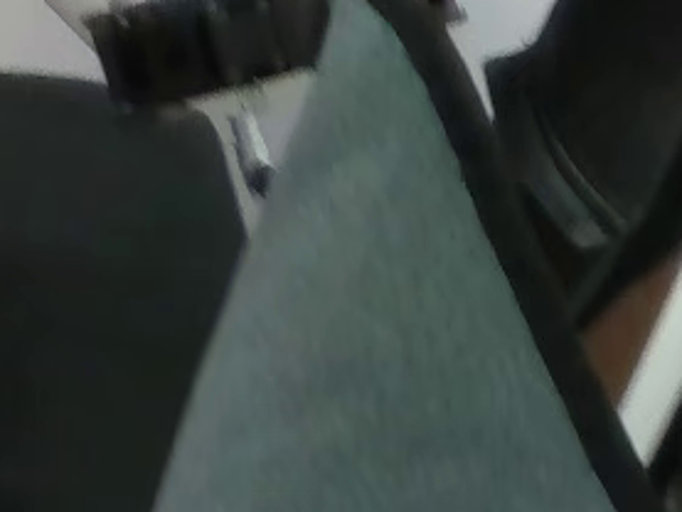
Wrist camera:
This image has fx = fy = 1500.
Prompt: Figure out whether pixel x=72, y=134 or pixel x=161, y=340 is nearer the camera. Answer in a sentence.
Response: Pixel x=161, y=340 is nearer.

Prompt: How far away does pixel x=148, y=304 sit from the point where this was shot? (Unit: cm) Answer in a sentence.
Response: It's 72.1 centimeters away.

Prompt: What depth does the camera see pixel x=136, y=200 at? (Unit: cm) Tell me briefly.
Response: About 80.0 centimeters from the camera.

Prompt: Which one is closer up, pixel x=50, y=459 or pixel x=144, y=318? Answer in a sentence.
Response: Pixel x=50, y=459 sits closer.

Prompt: Estimate the real-world distance between pixel x=144, y=318 and pixel x=136, y=200. (Unit: cm) Tell me briefly.
Response: Around 11.0 centimeters, point to point.

